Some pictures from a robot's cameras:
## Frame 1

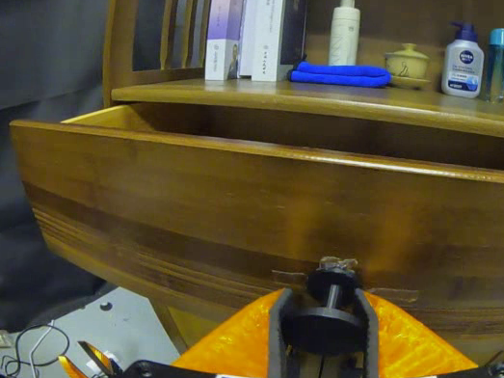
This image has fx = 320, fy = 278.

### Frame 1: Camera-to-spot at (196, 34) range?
40.1 cm

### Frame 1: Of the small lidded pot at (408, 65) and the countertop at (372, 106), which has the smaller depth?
the countertop

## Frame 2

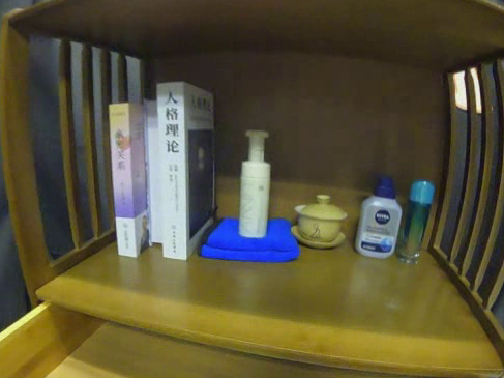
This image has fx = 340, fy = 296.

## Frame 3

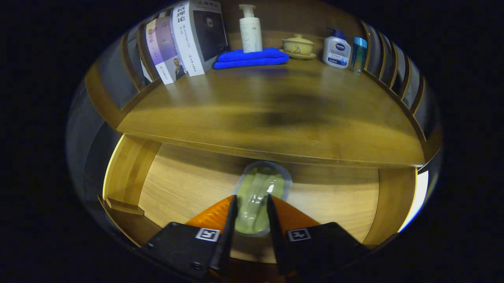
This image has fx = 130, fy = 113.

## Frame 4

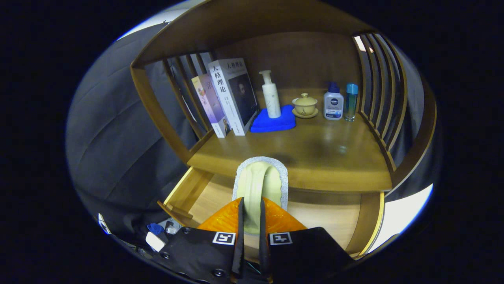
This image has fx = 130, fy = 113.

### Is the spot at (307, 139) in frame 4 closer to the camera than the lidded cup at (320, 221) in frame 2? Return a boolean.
true

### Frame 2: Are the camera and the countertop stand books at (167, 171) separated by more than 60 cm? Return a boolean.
false

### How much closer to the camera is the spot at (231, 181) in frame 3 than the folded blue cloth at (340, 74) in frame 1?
18.1 cm

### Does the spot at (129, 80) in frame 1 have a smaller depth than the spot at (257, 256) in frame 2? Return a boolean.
true

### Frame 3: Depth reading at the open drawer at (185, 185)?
18.4 cm

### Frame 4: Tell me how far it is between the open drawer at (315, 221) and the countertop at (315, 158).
16.9 cm

